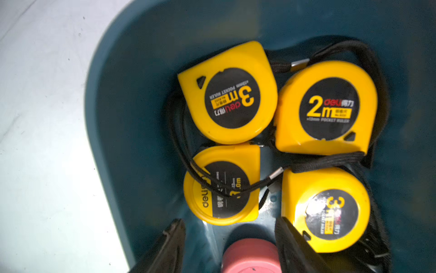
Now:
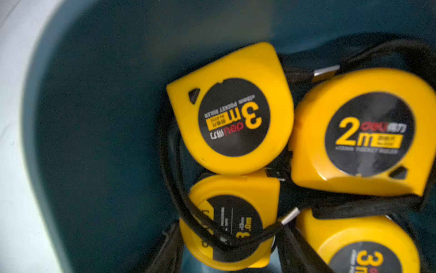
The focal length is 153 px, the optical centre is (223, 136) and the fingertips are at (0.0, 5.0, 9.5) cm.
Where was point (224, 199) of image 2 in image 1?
[218, 165]
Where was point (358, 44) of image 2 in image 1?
[322, 43]
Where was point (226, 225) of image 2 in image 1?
[221, 186]
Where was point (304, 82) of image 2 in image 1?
[284, 71]
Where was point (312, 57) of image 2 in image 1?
[289, 53]
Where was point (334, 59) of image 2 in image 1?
[305, 54]
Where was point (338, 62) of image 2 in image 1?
[308, 56]
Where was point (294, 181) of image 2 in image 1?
[278, 148]
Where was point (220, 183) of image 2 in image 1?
[215, 152]
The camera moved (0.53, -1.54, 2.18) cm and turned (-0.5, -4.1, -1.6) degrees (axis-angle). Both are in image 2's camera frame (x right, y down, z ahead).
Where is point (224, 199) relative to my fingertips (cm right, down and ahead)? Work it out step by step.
In image 1: (218, 165)
Lens distortion: small
With the camera's turn undone = (218, 165) rotated by (0.5, 4.1, 1.6) degrees = (228, 164)
Shift in y = 164 − 199 = -35 px
Pixels from centre = 164 − 136 = 28 px
Depth = (focal length × move down − pixels from centre × move ahead) / shift = (153 × (-1.54) − 28 × 2.18) / (-35) = (-235.62 − 61.04) / (-35) = -296.66 / (-35) = 8.5 cm
Right of the camera ≈ 0.0 cm
Down from the camera ≈ 3.3 cm
From the fingertips = (right, down, depth) − fingertips = (0.0, 3.3, 8.5) − (0.0, 5.0, 9.5) = (0.0, -1.7, -1.0) cm
Would the fingertips close on that exact spot? no
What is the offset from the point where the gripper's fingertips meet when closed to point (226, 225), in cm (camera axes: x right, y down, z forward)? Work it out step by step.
In image 1: (221, 186)
Lens distortion: small
With the camera's turn undone = (221, 186) rotated by (0.5, 4.1, 1.6) degrees = (231, 185)
Shift in y = 185 − 225 = -40 px
Pixels from centre = 185 − 136 = 49 px
Depth = (focal length × move down − pixels from centre × move ahead) / shift = (153 × (-1.54) − 49 × 2.18) / (-40) = (-235.62 − 106.82) / (-40) = -342.44 / (-40) = 8.6 cm
Right of the camera ≈ 0.1 cm
Down from the camera ≈ 4.6 cm
From the fingertips = (right, down, depth) − fingertips = (0.1, 4.6, 8.6) − (0.0, 5.0, 9.5) = (0.1, -0.4, -0.9) cm
Would the fingertips close on that exact spot? yes
